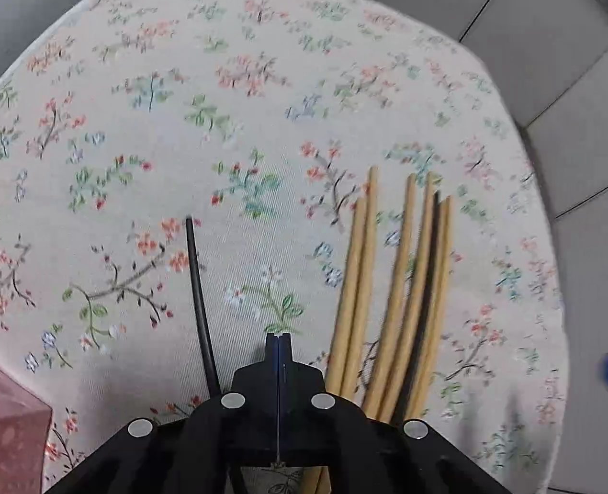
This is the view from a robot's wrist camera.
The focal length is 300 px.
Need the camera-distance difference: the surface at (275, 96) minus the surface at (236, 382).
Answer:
0.100 m.
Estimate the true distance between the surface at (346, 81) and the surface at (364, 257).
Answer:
It's about 0.150 m.
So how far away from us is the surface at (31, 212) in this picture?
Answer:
The surface at (31, 212) sits about 0.119 m away.
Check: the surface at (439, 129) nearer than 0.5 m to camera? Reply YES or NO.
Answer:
YES.
